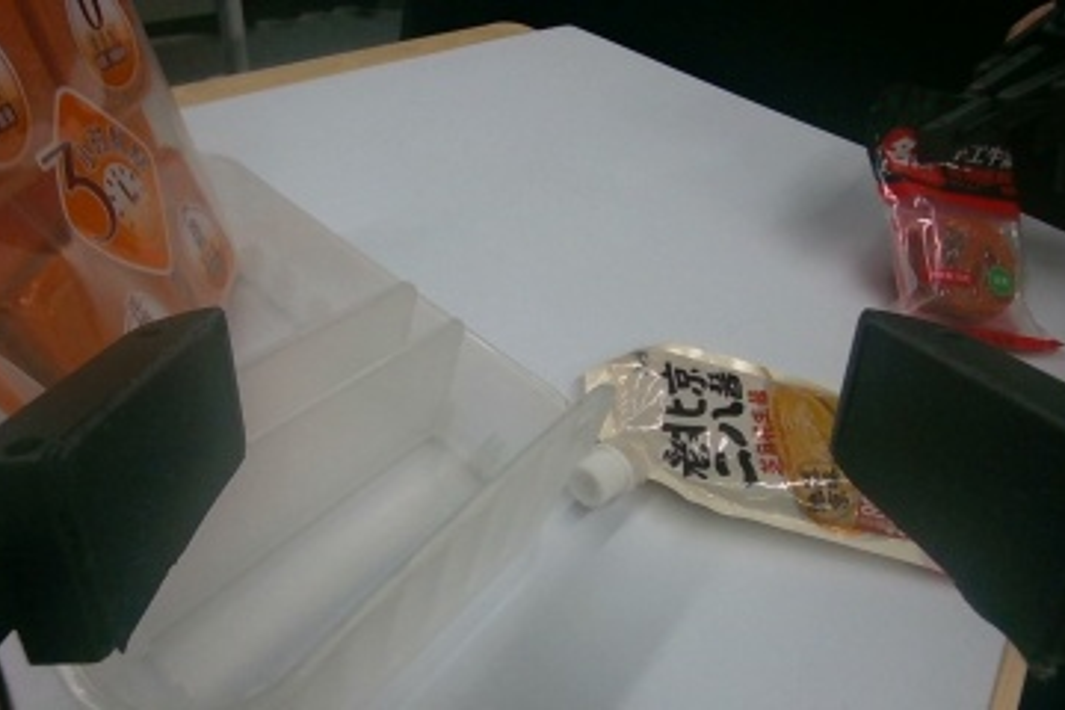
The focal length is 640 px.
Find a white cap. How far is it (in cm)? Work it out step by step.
Pixel: (604, 480)
Endpoints: (578, 498), (625, 458)
Size in pixels = sqrt((625 - 578)^2 + (498 - 458)^2) = 62 px
Real size ≈ 2.3 cm
Distance from the camera = focal length * real size / size in pixels = 640 * 2.3 / 62 = 23.7 cm
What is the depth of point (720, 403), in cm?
27.3
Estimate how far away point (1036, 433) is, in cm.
6.6
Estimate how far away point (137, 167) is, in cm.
21.2
